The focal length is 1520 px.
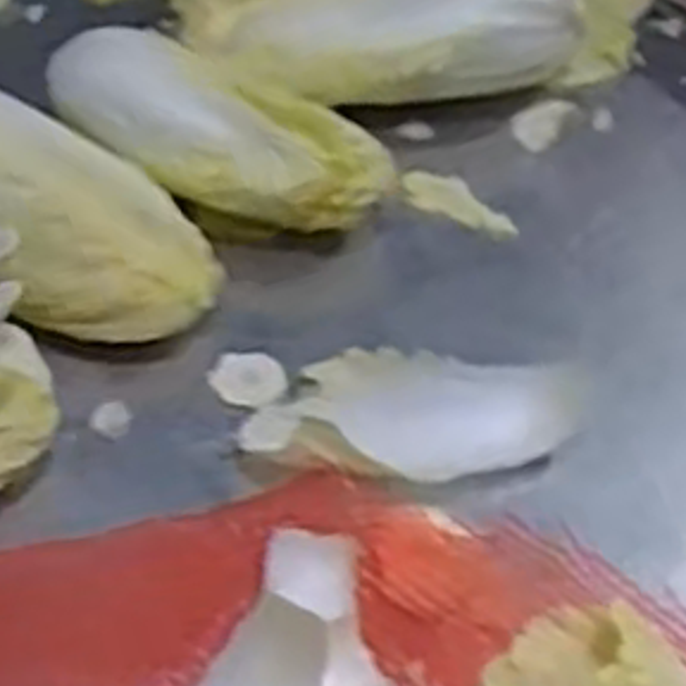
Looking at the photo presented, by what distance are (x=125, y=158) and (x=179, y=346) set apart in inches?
4.48

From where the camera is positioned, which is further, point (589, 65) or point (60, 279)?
point (589, 65)

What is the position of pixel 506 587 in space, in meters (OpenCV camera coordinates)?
(0.075, 0.113, 0.713)

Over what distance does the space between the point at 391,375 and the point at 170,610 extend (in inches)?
7.16

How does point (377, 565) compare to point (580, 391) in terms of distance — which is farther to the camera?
point (580, 391)

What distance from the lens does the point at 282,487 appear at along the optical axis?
0.744 metres

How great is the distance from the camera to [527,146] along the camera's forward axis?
931 mm

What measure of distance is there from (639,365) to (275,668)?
285mm

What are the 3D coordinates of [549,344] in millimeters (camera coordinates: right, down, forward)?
(110, 1, 825)

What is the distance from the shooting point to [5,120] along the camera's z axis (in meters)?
0.803

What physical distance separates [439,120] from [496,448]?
24.2 cm

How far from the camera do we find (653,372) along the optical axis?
0.823m

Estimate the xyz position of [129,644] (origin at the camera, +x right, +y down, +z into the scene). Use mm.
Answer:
(-96, 136, 683)

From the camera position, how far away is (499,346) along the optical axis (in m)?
0.815

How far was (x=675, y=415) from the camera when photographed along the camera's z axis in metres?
0.798

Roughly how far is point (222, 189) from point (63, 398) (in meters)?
0.145

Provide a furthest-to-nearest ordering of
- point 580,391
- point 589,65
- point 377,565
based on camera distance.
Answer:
point 589,65 → point 580,391 → point 377,565

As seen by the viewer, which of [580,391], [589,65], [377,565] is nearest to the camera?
[377,565]

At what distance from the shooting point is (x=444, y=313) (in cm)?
82.6

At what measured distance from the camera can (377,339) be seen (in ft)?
2.645

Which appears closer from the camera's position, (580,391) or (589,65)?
(580,391)

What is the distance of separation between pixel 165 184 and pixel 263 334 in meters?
0.100

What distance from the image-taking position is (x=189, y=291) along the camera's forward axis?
31.26 inches
